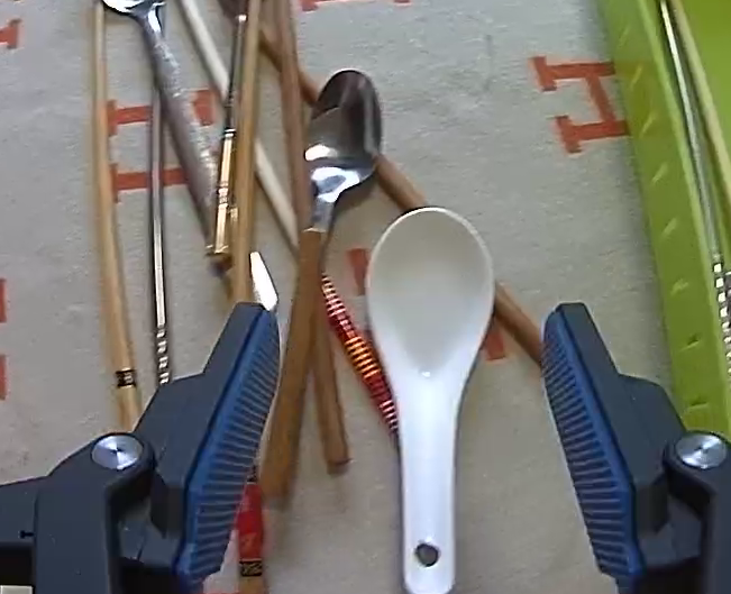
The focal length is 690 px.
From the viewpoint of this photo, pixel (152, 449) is 9 centimeters away.
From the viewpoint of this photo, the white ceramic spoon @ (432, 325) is 22 centimeters away.
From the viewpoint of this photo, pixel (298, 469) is 22 centimeters away.
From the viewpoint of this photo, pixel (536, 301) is 24 centimeters away.
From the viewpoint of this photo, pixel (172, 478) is 8 centimeters away.
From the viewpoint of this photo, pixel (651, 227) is 24 centimeters away.
